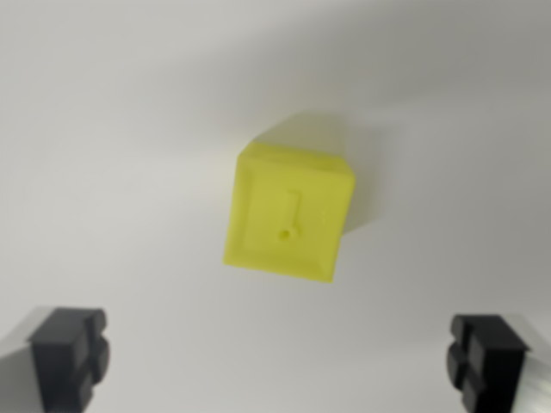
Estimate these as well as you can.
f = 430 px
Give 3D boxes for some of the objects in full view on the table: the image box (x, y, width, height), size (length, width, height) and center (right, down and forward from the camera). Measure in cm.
1. yellow cube: [224, 142, 131, 140], [5.5, 5.3, 5.2], [0.6, -0.1, 22.5] cm

